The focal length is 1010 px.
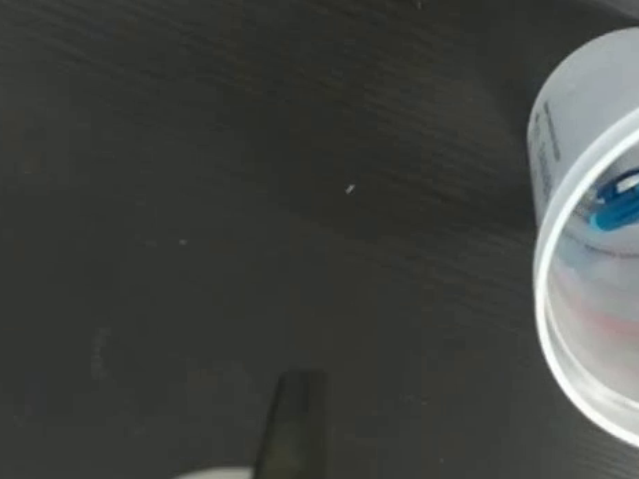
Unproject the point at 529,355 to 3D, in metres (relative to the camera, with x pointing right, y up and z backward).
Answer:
(0.075, -0.042, -0.355)

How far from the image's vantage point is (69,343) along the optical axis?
362 millimetres

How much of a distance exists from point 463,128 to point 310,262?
0.226 feet

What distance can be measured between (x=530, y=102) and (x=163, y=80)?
115 millimetres

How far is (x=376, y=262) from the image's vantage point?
34.3 cm

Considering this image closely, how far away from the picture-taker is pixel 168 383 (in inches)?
14.43

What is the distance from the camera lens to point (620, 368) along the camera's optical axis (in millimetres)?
251

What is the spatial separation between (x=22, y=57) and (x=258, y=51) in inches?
2.81

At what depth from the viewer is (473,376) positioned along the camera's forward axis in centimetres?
35.9

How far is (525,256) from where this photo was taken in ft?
1.112

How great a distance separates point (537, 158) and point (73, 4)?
14.5 cm

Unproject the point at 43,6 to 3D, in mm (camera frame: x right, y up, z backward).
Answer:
(-81, 69, -314)

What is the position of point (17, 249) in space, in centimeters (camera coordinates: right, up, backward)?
(-10.0, -0.4, -34.7)

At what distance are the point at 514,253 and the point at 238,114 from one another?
102 millimetres

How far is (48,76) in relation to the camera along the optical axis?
0.322m

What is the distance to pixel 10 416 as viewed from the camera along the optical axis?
0.376 m

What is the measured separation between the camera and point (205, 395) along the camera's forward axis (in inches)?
14.49

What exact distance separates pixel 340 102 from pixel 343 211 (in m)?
0.037
